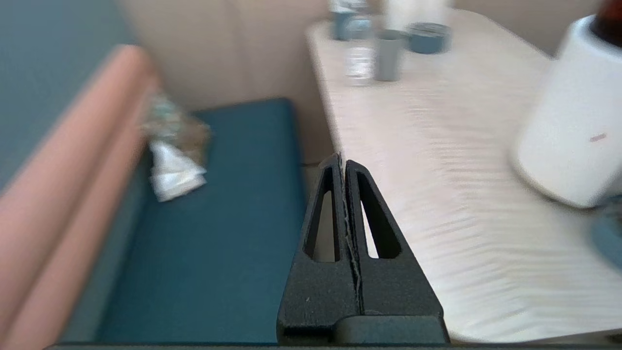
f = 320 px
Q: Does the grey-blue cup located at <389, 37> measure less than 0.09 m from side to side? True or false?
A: True.
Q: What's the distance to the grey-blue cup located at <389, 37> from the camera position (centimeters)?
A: That's 80.4 cm.
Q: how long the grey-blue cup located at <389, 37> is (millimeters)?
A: Approximately 127 mm.
